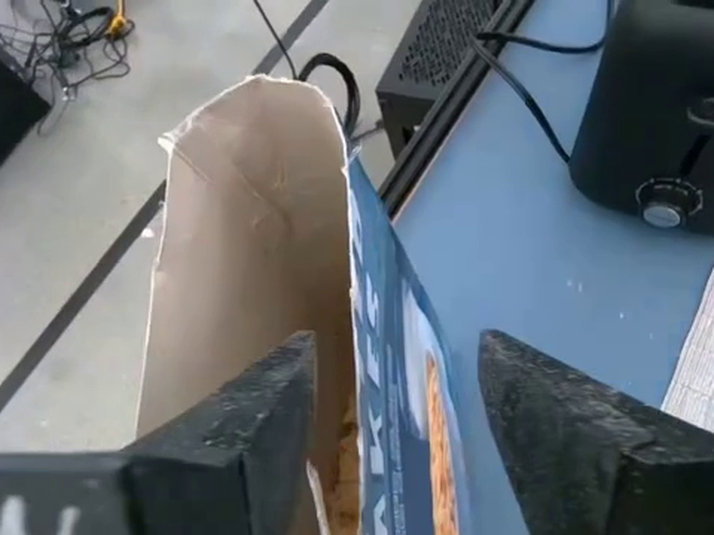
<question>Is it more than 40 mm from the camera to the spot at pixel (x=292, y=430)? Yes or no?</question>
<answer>Yes</answer>
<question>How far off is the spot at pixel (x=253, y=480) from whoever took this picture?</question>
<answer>60 mm</answer>
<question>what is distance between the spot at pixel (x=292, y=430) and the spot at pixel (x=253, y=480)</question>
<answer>17 mm</answer>
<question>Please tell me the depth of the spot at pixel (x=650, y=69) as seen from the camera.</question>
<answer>261 mm</answer>
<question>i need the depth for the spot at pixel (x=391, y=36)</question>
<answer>1653 mm</answer>
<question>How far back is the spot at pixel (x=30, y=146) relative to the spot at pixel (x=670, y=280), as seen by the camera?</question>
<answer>1497 mm</answer>
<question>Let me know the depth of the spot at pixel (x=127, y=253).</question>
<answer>1504 mm</answer>
